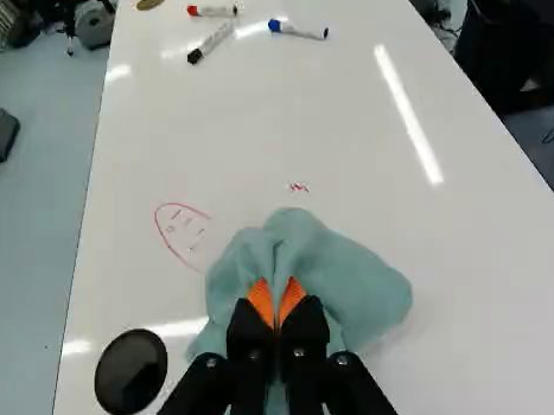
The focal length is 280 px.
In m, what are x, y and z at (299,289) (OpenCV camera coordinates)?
(0.014, 0.051, 0.170)

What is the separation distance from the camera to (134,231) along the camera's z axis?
15.03 inches

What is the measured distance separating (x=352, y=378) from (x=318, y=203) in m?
0.264

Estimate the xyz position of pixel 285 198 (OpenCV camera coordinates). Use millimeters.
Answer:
(11, -11, 372)

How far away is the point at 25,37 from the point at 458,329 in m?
3.972

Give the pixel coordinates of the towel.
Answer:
[354,281]

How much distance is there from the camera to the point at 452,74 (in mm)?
432

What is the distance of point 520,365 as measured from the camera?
0.232 meters

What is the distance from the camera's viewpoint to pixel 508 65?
45.09 inches

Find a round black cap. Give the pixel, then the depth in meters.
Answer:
(131, 372), 0.274 meters

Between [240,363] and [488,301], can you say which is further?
[488,301]

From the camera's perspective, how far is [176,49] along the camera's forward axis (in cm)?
60.1

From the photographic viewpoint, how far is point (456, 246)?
0.301 metres

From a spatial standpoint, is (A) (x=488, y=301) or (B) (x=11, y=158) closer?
(A) (x=488, y=301)

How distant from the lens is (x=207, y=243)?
1.173 ft

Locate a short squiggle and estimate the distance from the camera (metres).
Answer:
(298, 187), 0.377 metres

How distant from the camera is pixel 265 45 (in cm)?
55.3

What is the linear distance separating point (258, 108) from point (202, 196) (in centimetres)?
17.5

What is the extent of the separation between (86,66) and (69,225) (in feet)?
4.793
